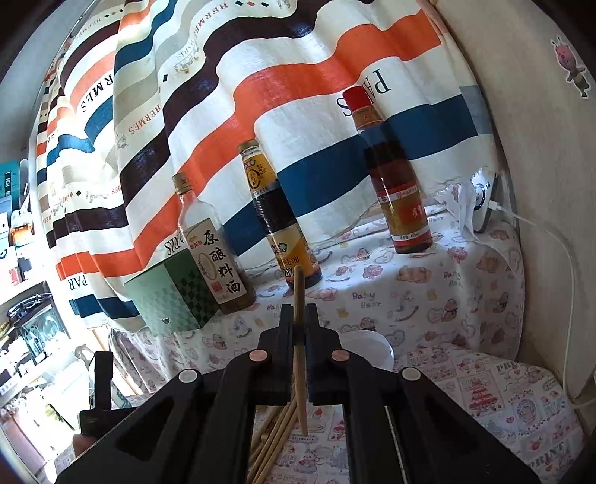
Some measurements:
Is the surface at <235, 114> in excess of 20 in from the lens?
no
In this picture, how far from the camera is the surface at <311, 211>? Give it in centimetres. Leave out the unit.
28.5
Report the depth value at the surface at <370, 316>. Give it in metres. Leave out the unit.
0.302
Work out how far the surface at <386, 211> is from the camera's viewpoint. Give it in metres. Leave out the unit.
0.308
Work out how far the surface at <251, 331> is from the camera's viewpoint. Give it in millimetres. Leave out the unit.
362
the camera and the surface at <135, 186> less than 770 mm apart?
yes
